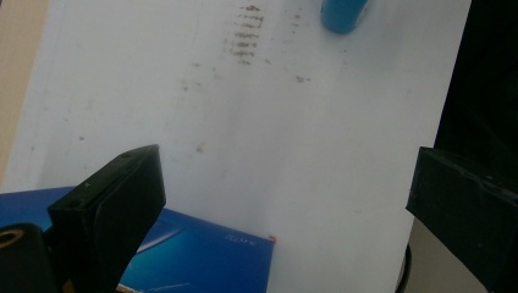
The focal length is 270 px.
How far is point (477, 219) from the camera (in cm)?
6.6
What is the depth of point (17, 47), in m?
0.349
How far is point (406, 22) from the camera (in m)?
0.300
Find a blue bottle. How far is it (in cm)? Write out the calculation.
Location: (342, 14)
Edges: (321, 17), (362, 17)
Apparent span = 362 − 321 = 41 px
True span ≈ 4.3 cm
Depth = focal length × true span / apparent span = 270 × 4.3 / 41 = 28.3 cm
